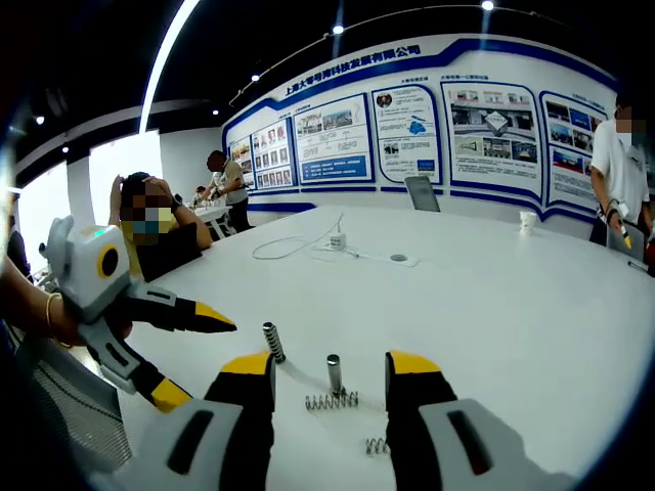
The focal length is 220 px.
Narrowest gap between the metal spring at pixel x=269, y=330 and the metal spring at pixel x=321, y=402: 6.1 centimeters
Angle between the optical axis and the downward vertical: 71°
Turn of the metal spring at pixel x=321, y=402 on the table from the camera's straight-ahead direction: 88°
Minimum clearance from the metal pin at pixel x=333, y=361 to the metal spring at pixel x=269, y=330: 7.4 centimeters
